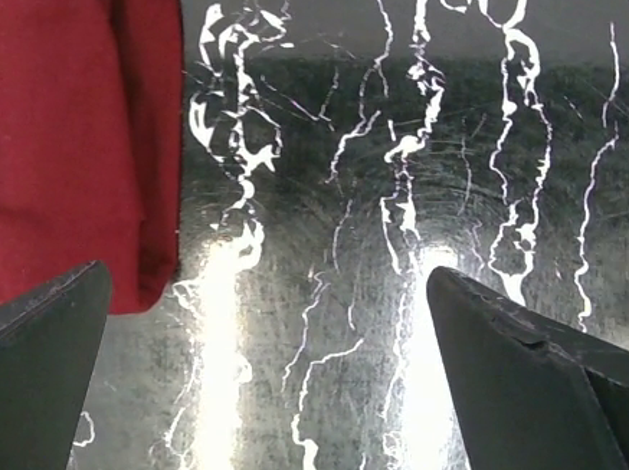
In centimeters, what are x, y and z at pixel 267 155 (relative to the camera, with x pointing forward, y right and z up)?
(31.4, -2.7, 4.5)

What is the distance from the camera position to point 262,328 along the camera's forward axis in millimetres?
327

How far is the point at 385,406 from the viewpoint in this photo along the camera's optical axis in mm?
332

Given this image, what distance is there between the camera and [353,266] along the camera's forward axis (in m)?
0.321

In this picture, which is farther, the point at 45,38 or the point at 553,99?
the point at 553,99

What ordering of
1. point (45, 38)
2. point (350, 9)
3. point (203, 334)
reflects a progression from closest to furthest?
point (45, 38)
point (350, 9)
point (203, 334)

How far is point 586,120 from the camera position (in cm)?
30.8

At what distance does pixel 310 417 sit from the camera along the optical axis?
1.095 feet

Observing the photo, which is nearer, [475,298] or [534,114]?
[475,298]

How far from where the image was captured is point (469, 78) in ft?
1.004

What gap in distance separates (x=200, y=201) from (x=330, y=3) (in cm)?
13.2

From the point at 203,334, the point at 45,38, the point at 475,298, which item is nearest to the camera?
the point at 475,298

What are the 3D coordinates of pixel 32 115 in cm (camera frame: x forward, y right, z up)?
(27.8, -14.6, 6.2)

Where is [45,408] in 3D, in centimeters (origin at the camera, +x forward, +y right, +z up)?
(10.9, -5.3, -3.5)

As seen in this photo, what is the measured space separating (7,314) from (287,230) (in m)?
0.223

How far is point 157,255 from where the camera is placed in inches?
12.23

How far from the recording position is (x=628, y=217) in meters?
0.315

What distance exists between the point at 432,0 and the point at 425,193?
0.104 metres

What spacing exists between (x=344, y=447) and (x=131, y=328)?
0.471 ft

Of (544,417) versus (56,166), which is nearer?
(544,417)

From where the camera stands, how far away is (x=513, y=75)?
30.6 cm

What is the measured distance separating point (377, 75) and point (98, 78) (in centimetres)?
14.7

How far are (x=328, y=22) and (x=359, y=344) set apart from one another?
182 mm
